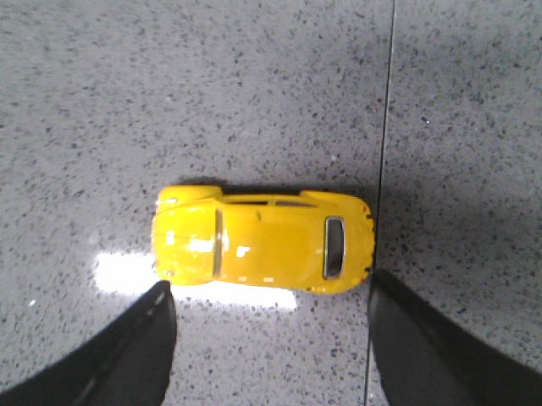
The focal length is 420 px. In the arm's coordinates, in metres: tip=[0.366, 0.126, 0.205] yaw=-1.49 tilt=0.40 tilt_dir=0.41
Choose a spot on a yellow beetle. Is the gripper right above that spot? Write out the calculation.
Yellow beetle: pixel (307, 240)
Going straight down, the gripper lands at: (296, 271)
Error right in the image ≈ 0.005 m
Error up in the image ≈ 0.013 m
Image right, in the arm's axes = (cos(yaw), sin(yaw)) = (cos(-1.49), sin(-1.49)) = (0.081, -0.997)
Image up, in the arm's axes = (-sin(yaw), cos(yaw)) = (0.997, 0.081)
Move = error right × image right + error up × image up = 0.005 × (0.081, -0.997) + 0.013 × (0.997, 0.081) = (0.013, -0.004) m
Goal = tip + move = (0.366, 0.126) + (0.013, -0.004) = (0.379, 0.122) m
Length of the move = √(0.013² + (-0.004)²) = 0.014 m
Lined up (within 0.02 m)? 0.014 < 0.02, so yes
